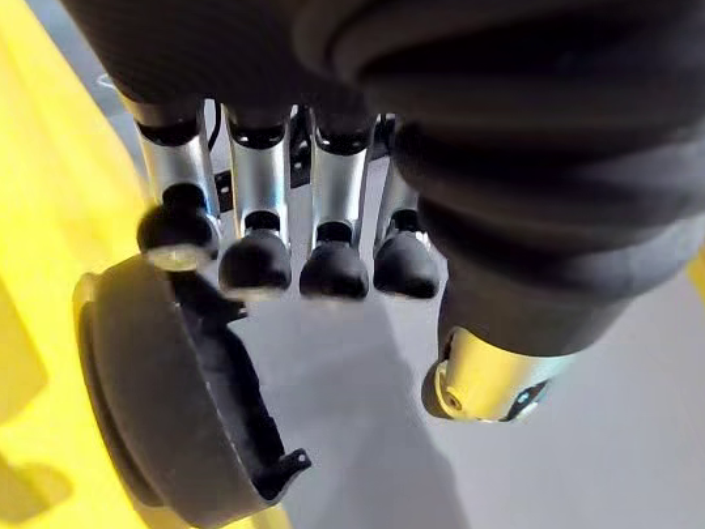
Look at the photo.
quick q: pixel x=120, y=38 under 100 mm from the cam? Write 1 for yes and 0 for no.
1
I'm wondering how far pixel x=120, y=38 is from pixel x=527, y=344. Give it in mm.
91 mm.
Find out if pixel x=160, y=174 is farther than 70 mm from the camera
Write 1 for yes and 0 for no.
1
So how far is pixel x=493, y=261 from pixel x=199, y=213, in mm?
89 mm.
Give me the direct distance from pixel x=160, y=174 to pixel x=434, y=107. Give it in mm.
92 mm.
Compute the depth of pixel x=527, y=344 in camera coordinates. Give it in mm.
77 mm.
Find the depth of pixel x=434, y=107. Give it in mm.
57 mm.
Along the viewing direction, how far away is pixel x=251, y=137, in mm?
125 mm.
